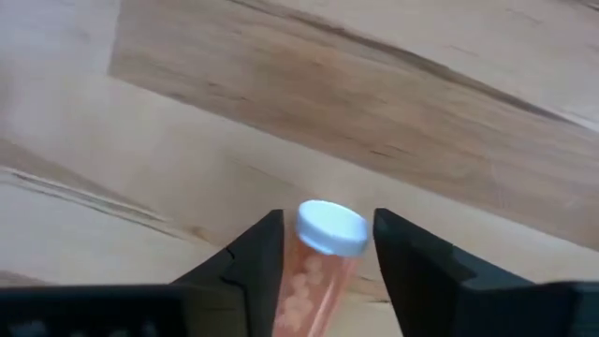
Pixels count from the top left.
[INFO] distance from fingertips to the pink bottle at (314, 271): 0.9 inches
